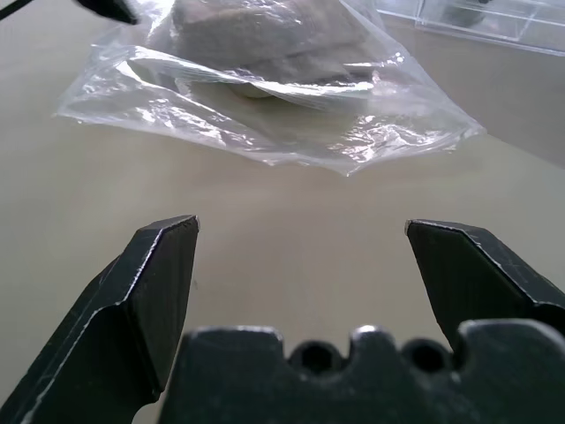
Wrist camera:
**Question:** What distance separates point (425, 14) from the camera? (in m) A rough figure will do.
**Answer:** Depth: 0.35 m.

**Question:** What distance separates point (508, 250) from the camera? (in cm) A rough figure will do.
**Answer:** Point (508, 250) sits about 7 cm away.

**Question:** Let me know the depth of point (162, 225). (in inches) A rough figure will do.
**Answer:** It's 3 in away.

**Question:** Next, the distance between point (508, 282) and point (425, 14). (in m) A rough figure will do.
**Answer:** The distance is about 0.38 m.

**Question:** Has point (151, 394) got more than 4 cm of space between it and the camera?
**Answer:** Yes

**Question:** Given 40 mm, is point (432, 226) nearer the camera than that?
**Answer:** No

